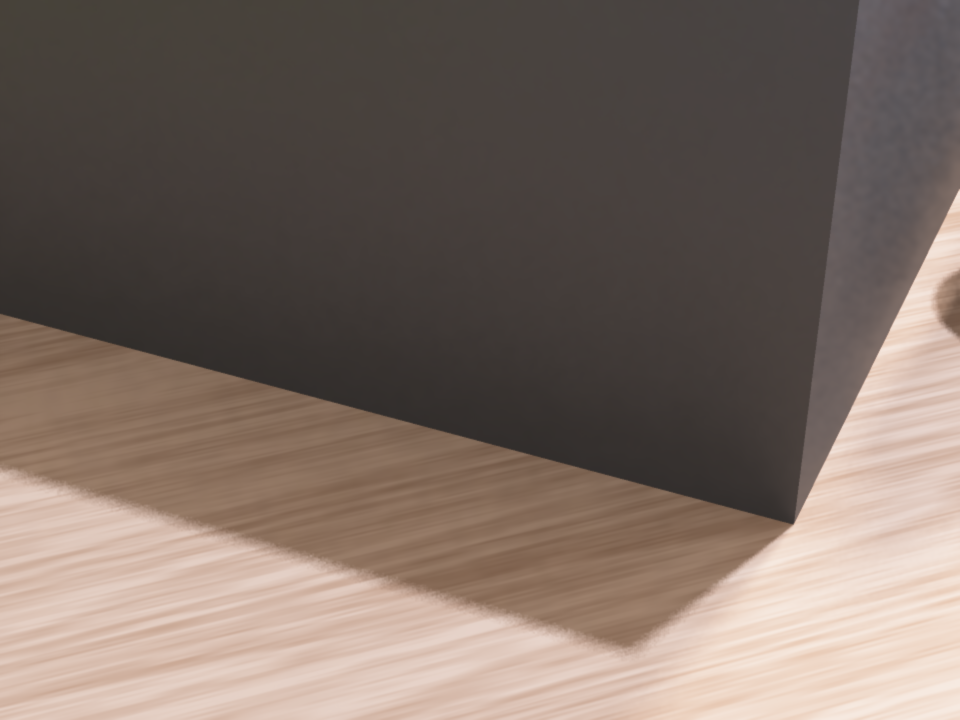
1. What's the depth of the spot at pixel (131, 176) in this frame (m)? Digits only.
0.769
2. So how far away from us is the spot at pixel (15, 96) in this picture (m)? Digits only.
0.771
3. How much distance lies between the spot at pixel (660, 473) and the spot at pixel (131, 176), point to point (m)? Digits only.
0.206
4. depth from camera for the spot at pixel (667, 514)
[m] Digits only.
0.738
